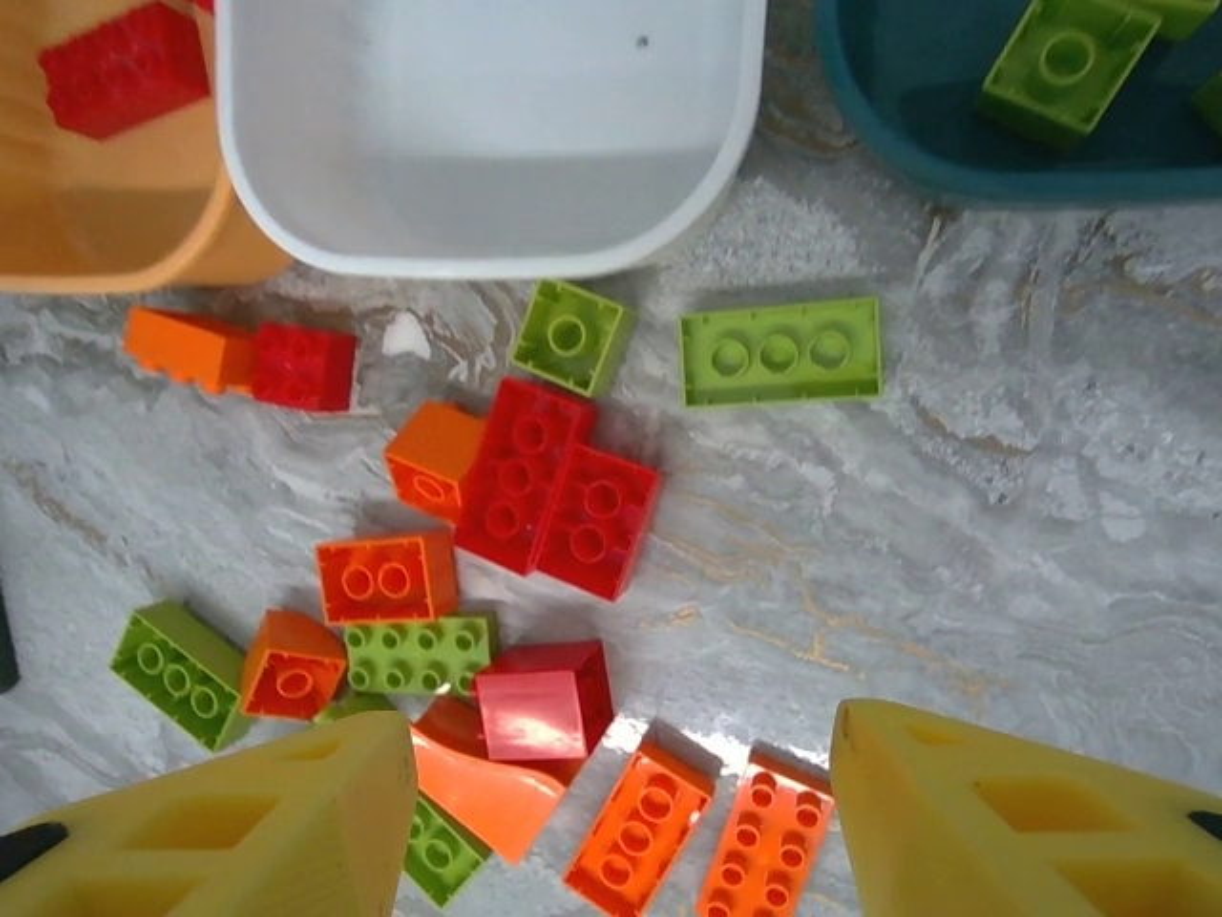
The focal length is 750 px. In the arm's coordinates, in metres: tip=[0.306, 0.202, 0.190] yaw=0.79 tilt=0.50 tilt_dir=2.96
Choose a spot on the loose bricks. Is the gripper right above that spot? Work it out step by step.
Loose bricks: at (556, 478)
Where the gripper would land: (766, 543)
Gap right in the picture ≈ -0.066 m
Gap up in the picture ≈ 0.024 m
Picture right, in the arm's axes = (cos(yaw), sin(yaw)) = (cos(0.79), sin(0.79)) = (0.704, 0.710)
Picture up, in the arm's axes = (-sin(yaw), cos(yaw)) = (-0.710, 0.704)
Move = gap right * picture right + gap up * picture up = -0.066 * (0.704, 0.710) + 0.024 * (-0.710, 0.704) = (-0.064, -0.030) m
Goal = tip + move = (0.306, 0.202) + (-0.064, -0.030) = (0.242, 0.172) m
Length of the move = sqrt((-0.064)^2 + (-0.030)^2) = 0.071 m
Lined up (within 0.02 m)? 0.071 >= 0.02, so no
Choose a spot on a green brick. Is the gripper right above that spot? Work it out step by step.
Green brick: at (1060, 67)
Where the gripper would land: (766, 543)
Gap right in the picture ≈ 0.085 m
Gap up in the picture ≈ 0.138 m
Picture right, in the arm's axes = (cos(yaw), sin(yaw)) = (cos(0.79), sin(0.79)) = (0.704, 0.710)
Picture up, in the arm's axes = (-sin(yaw), cos(yaw)) = (-0.710, 0.704)
Move = gap right * picture right + gap up * picture up = 0.085 * (0.704, 0.710) + 0.138 * (-0.710, 0.704) = (-0.038, 0.158) m
Goal = tip + move = (0.306, 0.202) + (-0.038, 0.158) = (0.268, 0.360) m
Length of the move = sqrt((-0.038)^2 + 0.158^2) = 0.163 m
Lined up (within 0.02 m)? 0.163 >= 0.02, so no
